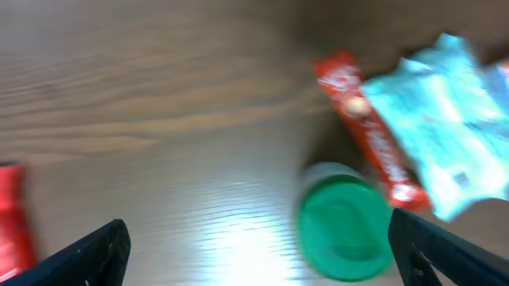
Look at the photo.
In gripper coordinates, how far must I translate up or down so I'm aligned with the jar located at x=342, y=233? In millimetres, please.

For the arm to point straight at the jar located at x=342, y=233, its up/down shift in the gripper's frame is 45 mm down.

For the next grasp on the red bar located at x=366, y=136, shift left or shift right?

Pretty sure it's right.

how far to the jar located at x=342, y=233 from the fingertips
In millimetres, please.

The fingertips are 86 mm from the jar located at x=342, y=233.

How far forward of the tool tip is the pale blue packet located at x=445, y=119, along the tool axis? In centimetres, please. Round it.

The pale blue packet located at x=445, y=119: 13 cm.

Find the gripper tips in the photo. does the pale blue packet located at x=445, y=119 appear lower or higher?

The pale blue packet located at x=445, y=119 is higher in the photo.

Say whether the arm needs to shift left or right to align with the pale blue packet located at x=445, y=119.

Right, judging by the image.

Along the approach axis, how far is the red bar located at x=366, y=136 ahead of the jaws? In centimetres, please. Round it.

14 cm forward.

